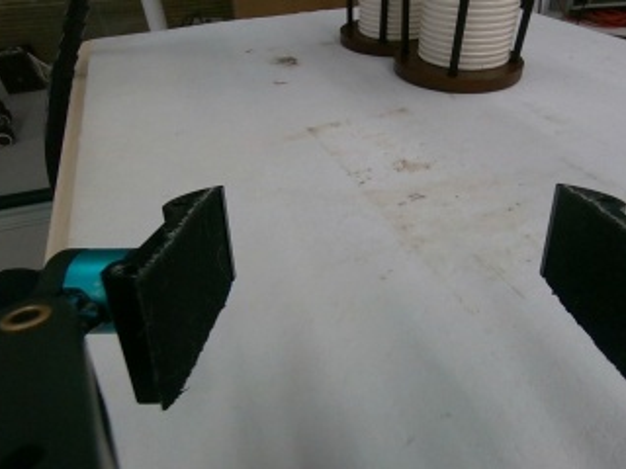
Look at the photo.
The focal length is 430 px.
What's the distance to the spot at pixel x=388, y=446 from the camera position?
0.121m
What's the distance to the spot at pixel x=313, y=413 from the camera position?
0.131m
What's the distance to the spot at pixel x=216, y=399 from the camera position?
0.138m
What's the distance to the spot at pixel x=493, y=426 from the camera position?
0.122m
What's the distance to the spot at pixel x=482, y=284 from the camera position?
0.165m
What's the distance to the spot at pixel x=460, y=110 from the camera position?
0.293m
